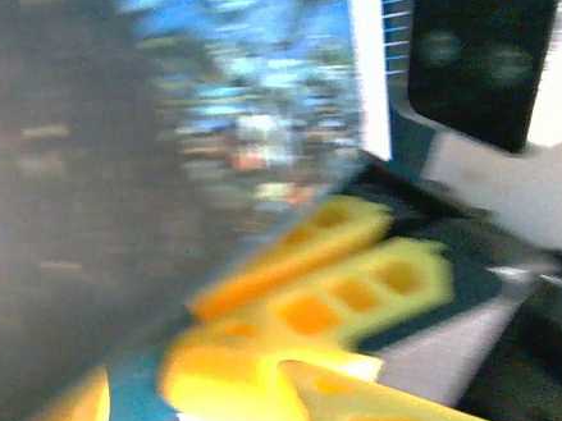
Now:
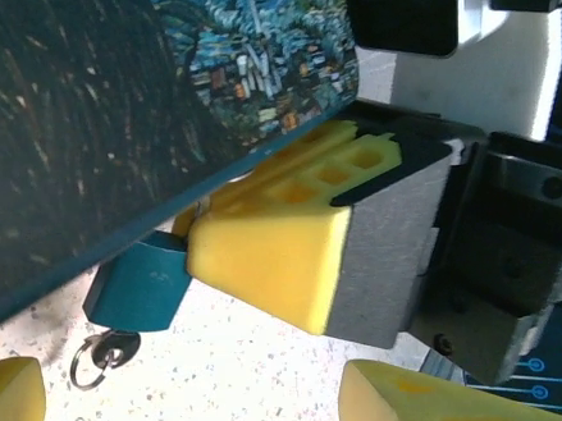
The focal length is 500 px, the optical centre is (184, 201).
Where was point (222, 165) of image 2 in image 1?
moved
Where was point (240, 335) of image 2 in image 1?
hidden
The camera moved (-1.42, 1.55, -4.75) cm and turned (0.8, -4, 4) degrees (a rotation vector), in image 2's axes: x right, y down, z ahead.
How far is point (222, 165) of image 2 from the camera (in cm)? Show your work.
In image 1: it moved, so can't triangulate
Depth ~ 9.3 cm
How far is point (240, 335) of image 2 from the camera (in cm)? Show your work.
In image 1: hidden, so can't triangulate
Depth ~ 22.9 cm
